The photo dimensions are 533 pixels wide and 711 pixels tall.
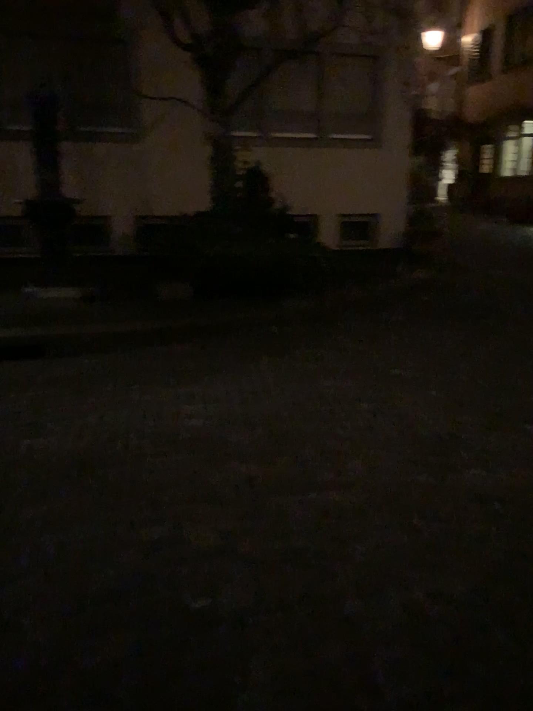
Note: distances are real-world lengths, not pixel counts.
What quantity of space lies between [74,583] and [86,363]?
2640 millimetres

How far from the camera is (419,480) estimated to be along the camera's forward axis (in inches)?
108

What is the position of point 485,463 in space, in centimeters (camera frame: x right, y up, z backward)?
(109, -57, -291)

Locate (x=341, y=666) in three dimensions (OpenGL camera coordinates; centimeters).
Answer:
(22, -91, -169)

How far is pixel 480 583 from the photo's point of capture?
2035 mm

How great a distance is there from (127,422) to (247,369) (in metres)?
1.19

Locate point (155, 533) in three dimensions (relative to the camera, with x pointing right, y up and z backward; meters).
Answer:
(-0.43, -0.73, -2.31)

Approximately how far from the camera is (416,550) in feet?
7.29

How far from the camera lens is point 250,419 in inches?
135

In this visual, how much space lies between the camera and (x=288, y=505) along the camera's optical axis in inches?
99.3

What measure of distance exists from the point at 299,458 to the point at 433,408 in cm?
108

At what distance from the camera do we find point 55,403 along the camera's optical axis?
366 cm

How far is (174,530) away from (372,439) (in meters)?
1.28

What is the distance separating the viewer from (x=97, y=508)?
2475 millimetres

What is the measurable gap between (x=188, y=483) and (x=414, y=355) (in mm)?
2533

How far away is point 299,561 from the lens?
2.15 m

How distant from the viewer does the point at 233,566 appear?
6.93 ft
